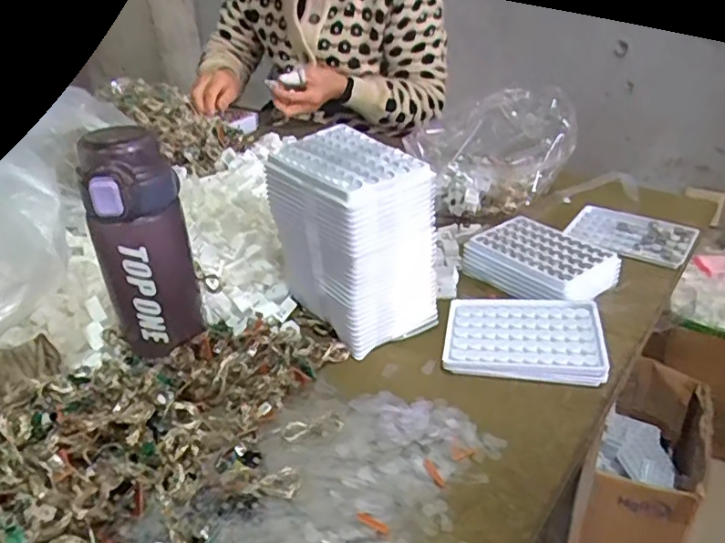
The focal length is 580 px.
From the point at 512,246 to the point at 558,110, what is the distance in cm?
28.1

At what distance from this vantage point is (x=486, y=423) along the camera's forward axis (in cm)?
44.2

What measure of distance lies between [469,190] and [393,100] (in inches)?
20.46

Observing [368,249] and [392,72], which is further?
[392,72]

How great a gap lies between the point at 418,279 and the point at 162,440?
24.8 centimetres

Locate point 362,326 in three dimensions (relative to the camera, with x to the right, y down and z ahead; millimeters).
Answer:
(0, 47, 501)

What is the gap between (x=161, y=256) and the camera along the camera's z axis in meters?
0.468

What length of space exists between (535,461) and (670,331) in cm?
82.6

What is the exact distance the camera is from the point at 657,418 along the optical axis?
1.093m

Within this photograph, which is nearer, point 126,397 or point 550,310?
point 126,397

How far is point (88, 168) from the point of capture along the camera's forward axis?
422mm

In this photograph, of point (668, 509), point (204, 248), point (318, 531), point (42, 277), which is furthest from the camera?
point (668, 509)

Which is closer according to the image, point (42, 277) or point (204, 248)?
point (42, 277)

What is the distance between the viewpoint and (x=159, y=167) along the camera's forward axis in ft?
1.439

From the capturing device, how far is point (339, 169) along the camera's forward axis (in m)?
0.466

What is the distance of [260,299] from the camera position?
572 millimetres

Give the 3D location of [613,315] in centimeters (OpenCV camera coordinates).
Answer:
(22.4, 4.0, 52.2)

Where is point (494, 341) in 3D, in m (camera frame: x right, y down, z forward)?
(0.114, 0.060, 0.504)

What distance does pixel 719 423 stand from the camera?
1187mm

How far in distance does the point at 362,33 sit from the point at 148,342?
87.4cm

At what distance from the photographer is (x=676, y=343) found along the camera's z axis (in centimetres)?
108.7

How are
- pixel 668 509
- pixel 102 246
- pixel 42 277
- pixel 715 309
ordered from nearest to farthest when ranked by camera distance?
1. pixel 42 277
2. pixel 102 246
3. pixel 668 509
4. pixel 715 309

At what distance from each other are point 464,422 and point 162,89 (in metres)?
0.680
